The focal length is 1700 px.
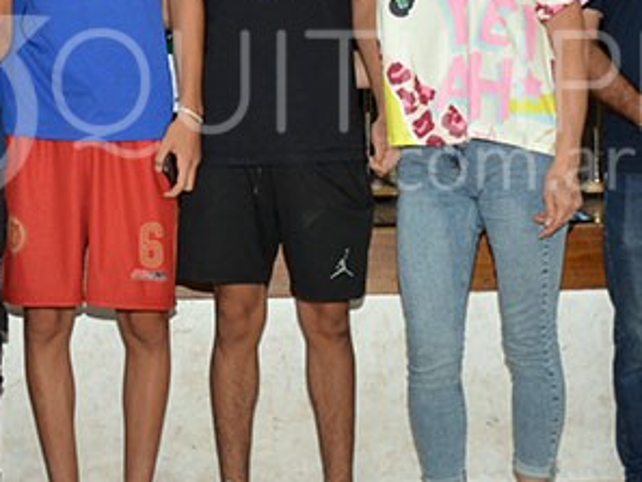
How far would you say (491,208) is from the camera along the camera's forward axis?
3.03 m

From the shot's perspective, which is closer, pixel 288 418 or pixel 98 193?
pixel 98 193

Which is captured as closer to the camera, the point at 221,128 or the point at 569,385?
the point at 221,128

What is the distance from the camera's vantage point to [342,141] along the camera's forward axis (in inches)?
118

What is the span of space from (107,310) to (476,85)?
2.84ft

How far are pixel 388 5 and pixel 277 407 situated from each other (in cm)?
89

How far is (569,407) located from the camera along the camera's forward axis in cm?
351

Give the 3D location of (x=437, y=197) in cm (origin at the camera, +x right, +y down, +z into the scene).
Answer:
(20, -8, 304)

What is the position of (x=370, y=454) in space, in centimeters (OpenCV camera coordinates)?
(10, 43, 348)

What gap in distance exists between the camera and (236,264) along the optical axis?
299 cm

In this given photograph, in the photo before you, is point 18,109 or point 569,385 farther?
point 569,385

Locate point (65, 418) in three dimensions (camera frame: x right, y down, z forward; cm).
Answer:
(-45, 32, 304)

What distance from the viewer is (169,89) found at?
294 centimetres

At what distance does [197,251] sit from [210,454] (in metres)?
0.61

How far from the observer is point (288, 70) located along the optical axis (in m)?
2.96

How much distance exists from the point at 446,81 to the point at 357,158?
0.21 metres

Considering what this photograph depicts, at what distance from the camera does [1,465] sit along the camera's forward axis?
11.2 ft

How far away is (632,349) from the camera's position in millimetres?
3314

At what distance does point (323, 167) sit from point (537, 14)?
1.53 feet

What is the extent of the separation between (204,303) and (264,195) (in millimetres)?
487

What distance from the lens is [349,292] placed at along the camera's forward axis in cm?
302
